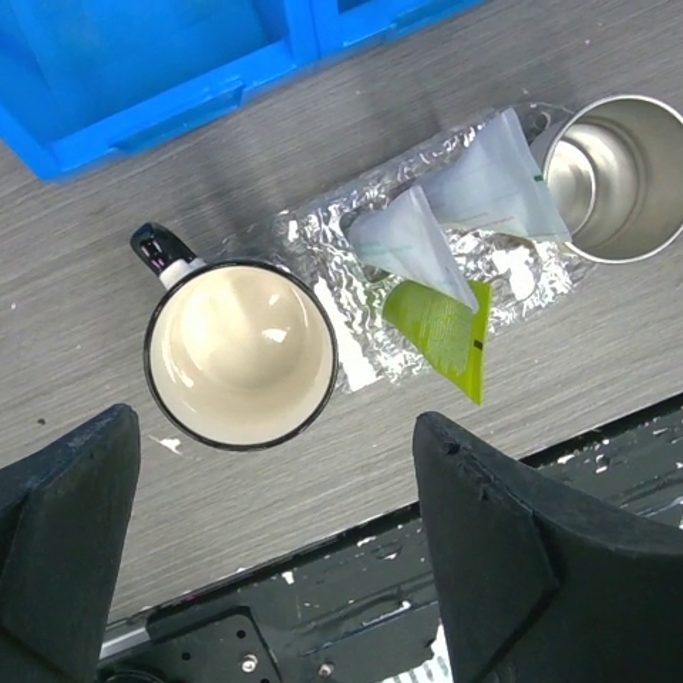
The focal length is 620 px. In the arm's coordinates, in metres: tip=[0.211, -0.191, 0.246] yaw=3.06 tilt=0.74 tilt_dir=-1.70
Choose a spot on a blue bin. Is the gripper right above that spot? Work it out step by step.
Blue bin: at (370, 27)
Going straight down, the gripper lands at: (263, 333)
Error right in the picture ≈ 0.052 m
Error up in the picture ≈ 0.151 m
Picture right, in the arm's axes = (cos(yaw), sin(yaw)) = (cos(3.06), sin(3.06)) = (-0.997, 0.082)
Picture up, in the arm's axes = (-sin(yaw), cos(yaw)) = (-0.082, -0.997)
Move = error right × picture right + error up × picture up = 0.052 × (-0.997, 0.082) + 0.151 × (-0.082, -0.997) = (-0.064, -0.146) m
New position = tip + move = (0.211, -0.191) + (-0.064, -0.146) = (0.147, -0.337) m
Distance to move = √((-0.064)² + (-0.146)²) = 0.159 m
Lined up (within 0.02 m)? 0.159 ≥ 0.02, so no
